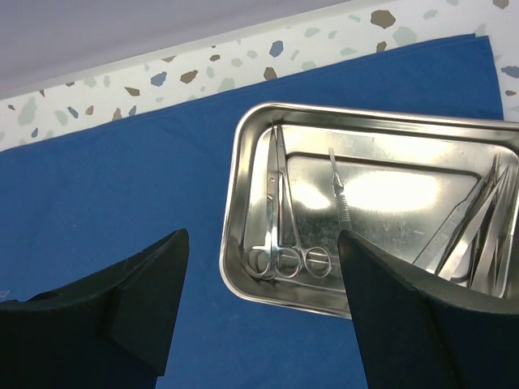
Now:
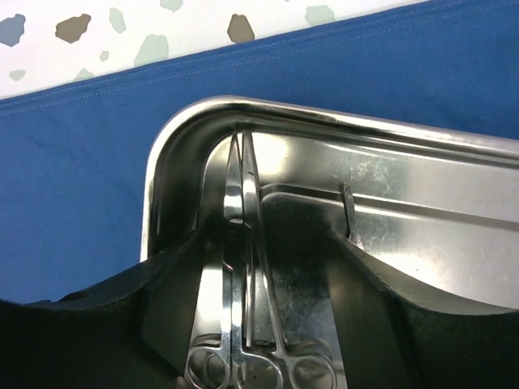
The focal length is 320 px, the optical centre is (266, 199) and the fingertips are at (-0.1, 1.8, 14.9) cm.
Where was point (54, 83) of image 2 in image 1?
[177, 102]
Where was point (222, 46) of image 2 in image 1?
[261, 82]
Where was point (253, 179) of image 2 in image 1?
[282, 149]
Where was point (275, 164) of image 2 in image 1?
[294, 141]
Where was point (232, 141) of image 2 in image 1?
[272, 130]
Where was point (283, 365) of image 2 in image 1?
[300, 253]
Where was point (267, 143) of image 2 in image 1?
[290, 130]
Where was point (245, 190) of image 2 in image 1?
[278, 154]
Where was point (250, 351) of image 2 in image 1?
[281, 246]
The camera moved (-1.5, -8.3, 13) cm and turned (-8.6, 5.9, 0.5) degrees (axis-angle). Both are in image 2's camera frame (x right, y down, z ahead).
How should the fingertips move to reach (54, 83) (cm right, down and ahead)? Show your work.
Match in image 1: (177, 102)
Lens distortion: small
With the camera's turn undone = (177, 102) rotated by (8.6, -5.9, -0.5) degrees = (132, 43)
Disparity in x = 132 - 54 = 78 px
Pixels from centre = 132 - 266 = -134 px
Depth = (focal length * move right - pixels from centre * move ahead) / disparity = (320 * (-1.5) - (-134) * 13) / 78 = (-480 - (-1742)) / 78 = 1262 / 78 = 16.2 cm
Right of the camera ≈ -10.9 cm
Down from the camera ≈ -6.0 cm
From the fingertips = (right, down, depth) - fingertips = (-10.9, -6.0, 16.2) - (-0.1, 1.8, 14.9) = (-10.8, -7.8, 1.3) cm
Between the fingers? no
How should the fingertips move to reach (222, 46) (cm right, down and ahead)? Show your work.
Match in image 1: (261, 82)
Lens distortion: small, but the shift is too small to rely on once the turn is undone
Estimated depth ≈ 14.8 cm
Right of the camera = (x - centre x) * depth / focal length = (222 - 266) * 14.8 / 320 = -2.0 cm
Down from the camera = (y - centre y) * depth / focal length = (46 - 199) * 14.8 / 320 = -7.1 cm
From the fingertips = (right, down, depth) - fingertips = (-2.0, -7.1, 14.8) - (-0.1, 1.8, 14.9) = (-1.9, -8.9, -0.1) cm
Between the fingers? no
